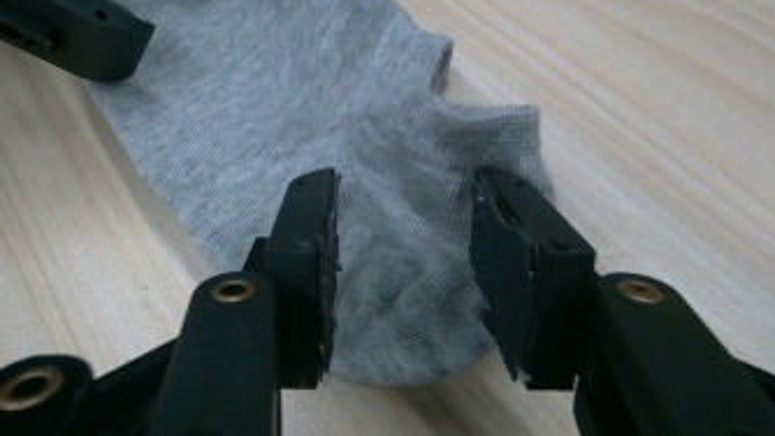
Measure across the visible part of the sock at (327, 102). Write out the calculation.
Actual span ~ 7.8 cm
Edge pixels: (205, 258), (402, 9)
Span in the image = sqrt((402 - 205)**2 + (258 - 9)**2) = 318 px
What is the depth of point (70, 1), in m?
0.125
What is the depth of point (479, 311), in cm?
9.5
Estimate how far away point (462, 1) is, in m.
0.159
